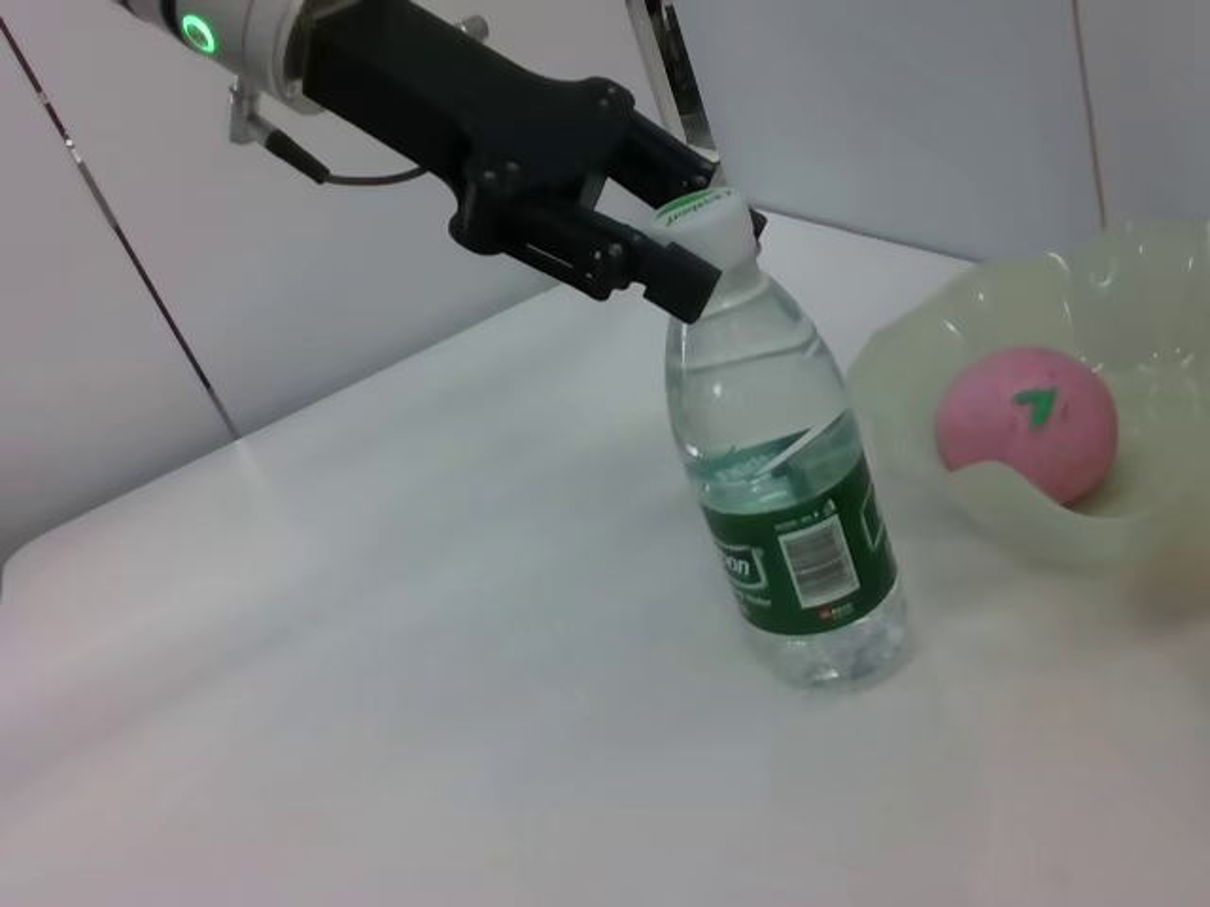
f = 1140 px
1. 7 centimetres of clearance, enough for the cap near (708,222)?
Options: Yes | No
Yes
